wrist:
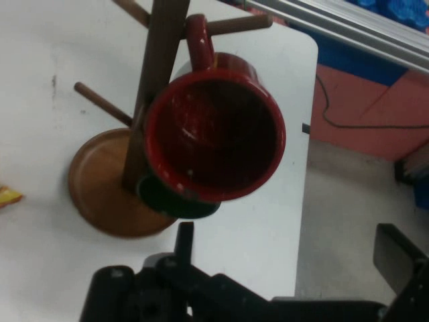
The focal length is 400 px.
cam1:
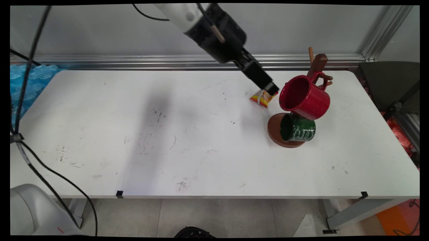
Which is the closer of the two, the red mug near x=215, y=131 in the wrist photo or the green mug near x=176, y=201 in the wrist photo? the red mug
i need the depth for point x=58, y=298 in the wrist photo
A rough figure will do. roughly 0.43 m
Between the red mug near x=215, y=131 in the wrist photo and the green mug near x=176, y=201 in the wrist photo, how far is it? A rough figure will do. roughly 0.11 m
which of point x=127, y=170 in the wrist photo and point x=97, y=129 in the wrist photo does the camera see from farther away point x=97, y=129 in the wrist photo
